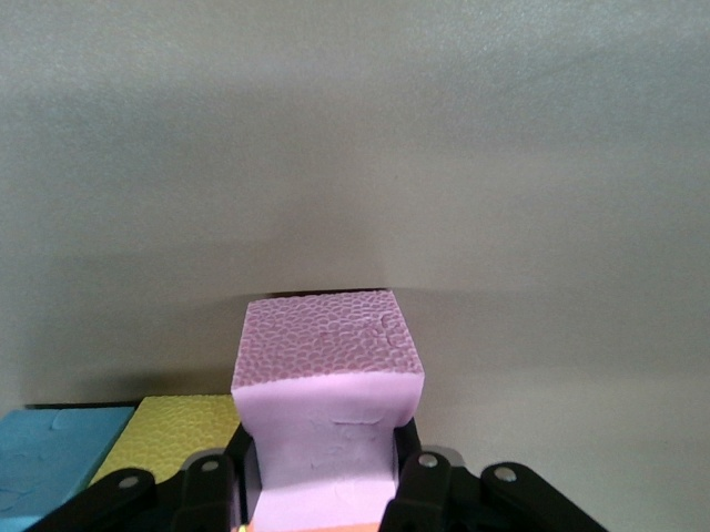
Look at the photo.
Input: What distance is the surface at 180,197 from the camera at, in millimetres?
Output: I'd say 169 millimetres.
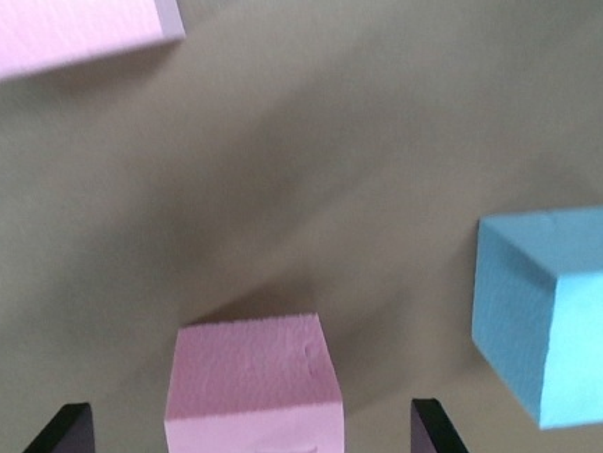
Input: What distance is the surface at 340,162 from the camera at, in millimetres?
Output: I'd say 209 millimetres.
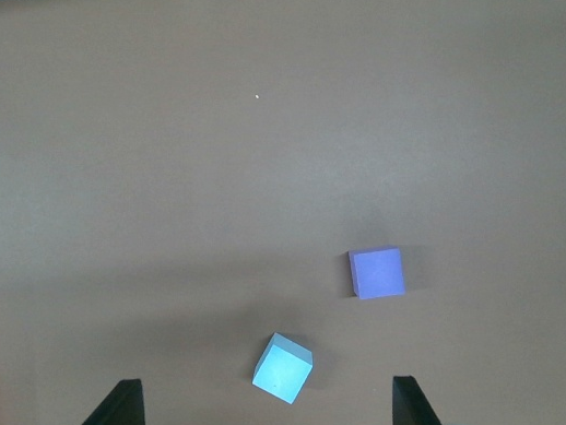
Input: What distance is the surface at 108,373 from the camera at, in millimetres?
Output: I'd say 609 millimetres.
